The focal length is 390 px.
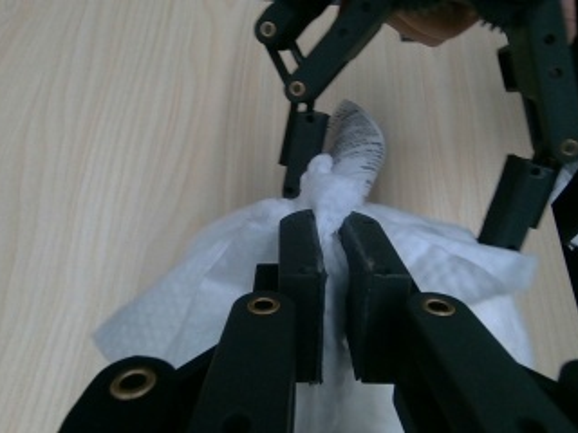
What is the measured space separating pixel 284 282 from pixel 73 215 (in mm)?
224

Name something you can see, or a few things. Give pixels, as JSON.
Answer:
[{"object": "bunched white wet wipe", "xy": [414, 262]}]

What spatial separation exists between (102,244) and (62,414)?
9.5 centimetres

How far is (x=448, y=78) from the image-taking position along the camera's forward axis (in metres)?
0.313

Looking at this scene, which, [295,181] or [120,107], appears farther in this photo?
[120,107]

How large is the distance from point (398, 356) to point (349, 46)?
0.101 meters

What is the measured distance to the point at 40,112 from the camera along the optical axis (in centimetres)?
28.6

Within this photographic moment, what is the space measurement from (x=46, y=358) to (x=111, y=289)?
0.157 ft

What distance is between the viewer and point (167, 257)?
24.1cm

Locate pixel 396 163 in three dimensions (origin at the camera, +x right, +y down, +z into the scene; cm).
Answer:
(7.6, -3.8, 27.6)

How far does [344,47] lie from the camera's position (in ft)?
0.430

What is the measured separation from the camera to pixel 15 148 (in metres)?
0.272

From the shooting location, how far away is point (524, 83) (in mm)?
130

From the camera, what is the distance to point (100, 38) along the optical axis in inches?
12.57

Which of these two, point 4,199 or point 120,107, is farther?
point 120,107

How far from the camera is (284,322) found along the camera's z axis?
0.065 m

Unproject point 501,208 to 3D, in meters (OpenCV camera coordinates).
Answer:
(0.073, -0.003, 0.134)

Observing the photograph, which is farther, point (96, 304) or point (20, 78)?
point (20, 78)
